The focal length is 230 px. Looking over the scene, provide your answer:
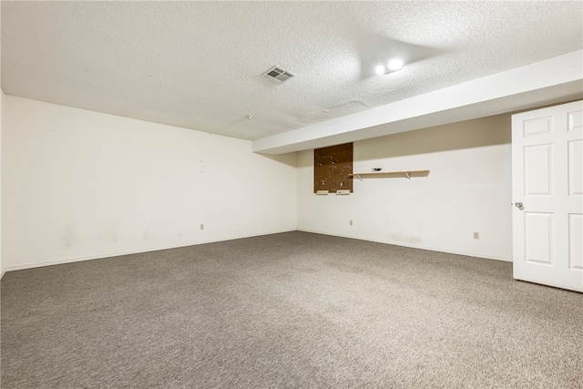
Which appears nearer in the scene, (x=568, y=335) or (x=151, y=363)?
(x=151, y=363)

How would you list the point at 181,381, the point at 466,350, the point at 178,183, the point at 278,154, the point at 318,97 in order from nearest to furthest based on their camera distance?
1. the point at 181,381
2. the point at 466,350
3. the point at 318,97
4. the point at 178,183
5. the point at 278,154

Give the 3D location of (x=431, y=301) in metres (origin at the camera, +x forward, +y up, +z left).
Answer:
(2.28, -1.05, -1.38)

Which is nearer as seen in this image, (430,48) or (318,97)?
(430,48)

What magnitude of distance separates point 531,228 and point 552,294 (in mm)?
745

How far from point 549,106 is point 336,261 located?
3374mm

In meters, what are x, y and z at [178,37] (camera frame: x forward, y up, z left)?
(1.99, 1.35, 0.98)

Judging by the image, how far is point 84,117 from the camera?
3.74m

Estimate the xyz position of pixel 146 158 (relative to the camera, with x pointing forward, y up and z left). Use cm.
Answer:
(435, 69, 274)

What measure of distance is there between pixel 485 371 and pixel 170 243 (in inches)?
191

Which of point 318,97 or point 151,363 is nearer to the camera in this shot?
point 151,363

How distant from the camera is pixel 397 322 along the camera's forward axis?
189 cm

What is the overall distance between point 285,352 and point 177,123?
173 inches

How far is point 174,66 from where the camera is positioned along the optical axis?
8.05ft

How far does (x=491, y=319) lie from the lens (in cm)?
193

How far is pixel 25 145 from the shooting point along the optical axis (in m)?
3.29

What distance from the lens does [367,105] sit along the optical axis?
3494mm

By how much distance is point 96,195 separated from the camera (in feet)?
12.6

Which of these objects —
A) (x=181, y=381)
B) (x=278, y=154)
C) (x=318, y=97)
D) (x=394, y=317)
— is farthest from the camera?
(x=278, y=154)

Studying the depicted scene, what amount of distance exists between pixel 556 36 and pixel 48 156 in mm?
6118

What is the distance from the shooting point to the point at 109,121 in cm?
396

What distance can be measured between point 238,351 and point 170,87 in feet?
9.95

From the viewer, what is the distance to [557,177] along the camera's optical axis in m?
2.59
